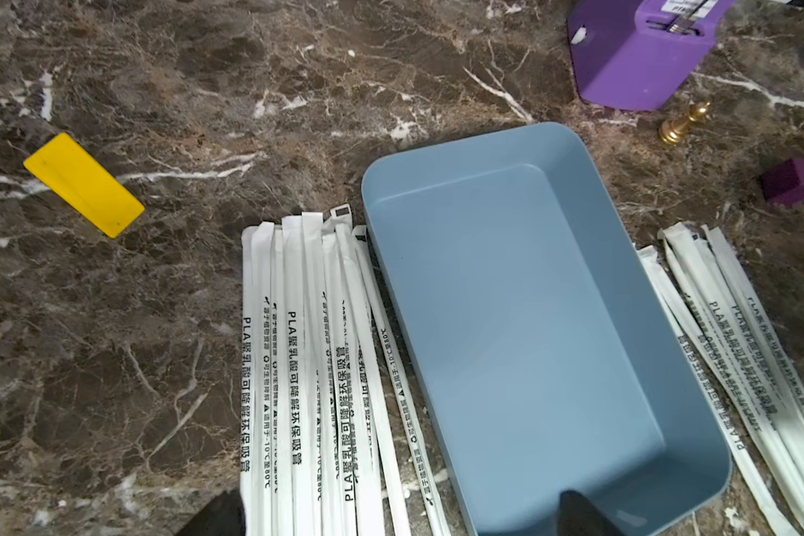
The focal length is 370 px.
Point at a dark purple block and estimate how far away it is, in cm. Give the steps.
Pixel: (794, 180)
Edge pixels: (783, 163), (802, 200)
Size in pixels = √((802 − 783)² + (200 − 163)²) = 42 px
Actual size ≈ 3.8 cm
Distance = focal length × actual size ÷ size in pixels = 370 × 3.8 ÷ 42 = 33.5 cm
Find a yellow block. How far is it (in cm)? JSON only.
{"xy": [60, 164], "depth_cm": 22.6}
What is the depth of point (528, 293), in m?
0.292
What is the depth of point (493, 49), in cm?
35.9
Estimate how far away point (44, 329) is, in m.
0.232
